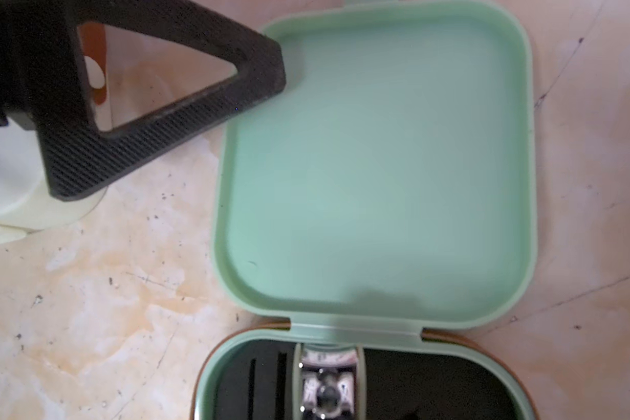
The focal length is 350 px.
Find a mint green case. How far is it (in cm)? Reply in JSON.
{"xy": [376, 216], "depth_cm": 12.9}
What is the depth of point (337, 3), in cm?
14.0
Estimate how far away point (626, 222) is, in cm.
11.4
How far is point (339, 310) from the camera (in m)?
0.128
